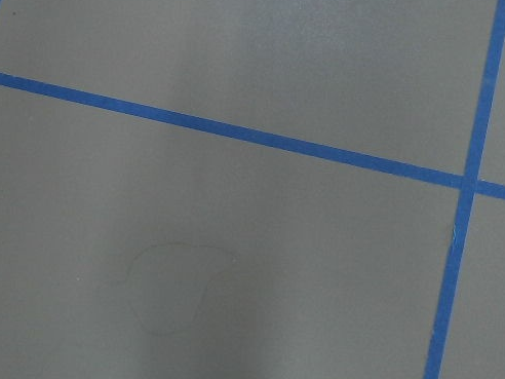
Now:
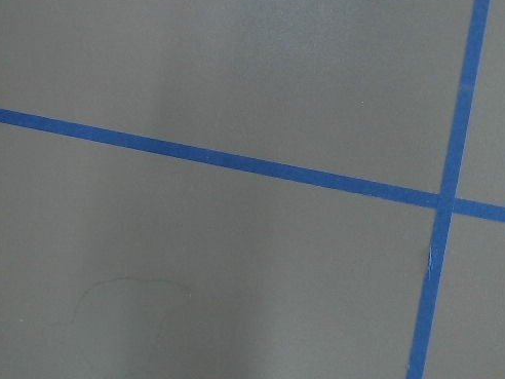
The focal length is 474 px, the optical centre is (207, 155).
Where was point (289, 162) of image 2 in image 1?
[327, 143]
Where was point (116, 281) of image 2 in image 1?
[165, 246]
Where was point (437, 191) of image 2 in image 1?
[461, 173]
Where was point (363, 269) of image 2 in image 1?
[392, 242]
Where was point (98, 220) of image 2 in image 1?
[150, 190]
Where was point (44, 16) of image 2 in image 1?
[109, 8]
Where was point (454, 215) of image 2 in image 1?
[476, 195]
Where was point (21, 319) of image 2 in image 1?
[76, 278]
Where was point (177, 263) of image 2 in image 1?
[221, 231]
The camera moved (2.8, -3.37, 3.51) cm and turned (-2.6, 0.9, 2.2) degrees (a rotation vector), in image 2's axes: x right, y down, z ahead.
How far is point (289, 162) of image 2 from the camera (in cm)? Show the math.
Match in image 1: (327, 143)
Lens distortion: small
With the camera's turn undone = (327, 143) rotated by (2.6, -0.9, -2.2) degrees = (318, 117)
Disparity in y = 117 - 162 = -45 px
Pixels from centre = 117 - 155 = -38 px
Depth = (focal length · move down - pixels from centre · move ahead) / disparity = (474 · (-3.37) - (-38) · 3.51) / (-45) = (-1597.38 - (-133.38)) / (-45) = -1464 / (-45) = 32.5 cm
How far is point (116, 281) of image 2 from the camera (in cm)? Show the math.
Match in image 1: (165, 246)
Lens distortion: small
With the camera's turn undone = (165, 246) rotated by (2.6, -0.9, -2.2) degrees = (161, 226)
Disparity in y = 226 - 281 = -55 px
Pixels from centre = 226 - 155 = 71 px
Depth = (focal length · move down - pixels from centre · move ahead) / disparity = (474 · (-3.37) - 71 · 3.51) / (-55) = (-1597.38 - 249.21) / (-55) = -1846.59 / (-55) = 33.6 cm
